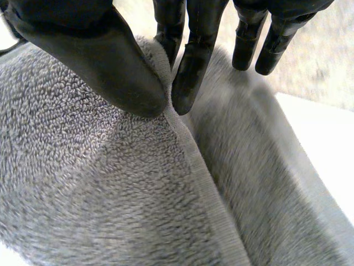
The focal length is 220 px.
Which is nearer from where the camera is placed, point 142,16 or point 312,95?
point 312,95

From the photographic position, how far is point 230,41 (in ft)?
2.11

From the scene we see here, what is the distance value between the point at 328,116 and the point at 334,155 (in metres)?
0.20

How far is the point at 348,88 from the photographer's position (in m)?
0.52

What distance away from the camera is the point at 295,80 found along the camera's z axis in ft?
1.90

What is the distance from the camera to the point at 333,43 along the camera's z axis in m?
0.51

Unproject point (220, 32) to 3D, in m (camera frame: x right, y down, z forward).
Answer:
(0.137, -0.295, 0.649)

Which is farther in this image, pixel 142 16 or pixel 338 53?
pixel 142 16

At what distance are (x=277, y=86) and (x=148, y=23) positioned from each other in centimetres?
49.8

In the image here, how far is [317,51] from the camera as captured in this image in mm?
532

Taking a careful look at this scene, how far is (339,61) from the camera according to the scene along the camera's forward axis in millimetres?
514

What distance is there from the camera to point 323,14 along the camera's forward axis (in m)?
0.51

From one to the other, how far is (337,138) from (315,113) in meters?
0.12

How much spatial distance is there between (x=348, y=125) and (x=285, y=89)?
7.30 inches

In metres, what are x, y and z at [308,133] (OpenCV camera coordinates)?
(0.248, 0.005, 0.401)

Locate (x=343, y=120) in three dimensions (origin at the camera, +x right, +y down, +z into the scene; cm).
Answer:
(37.6, -2.4, 48.2)

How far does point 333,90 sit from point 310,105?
6.6cm

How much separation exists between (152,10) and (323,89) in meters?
0.60

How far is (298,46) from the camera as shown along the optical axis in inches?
21.76

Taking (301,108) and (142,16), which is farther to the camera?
(142,16)

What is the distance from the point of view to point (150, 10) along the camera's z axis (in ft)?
2.51
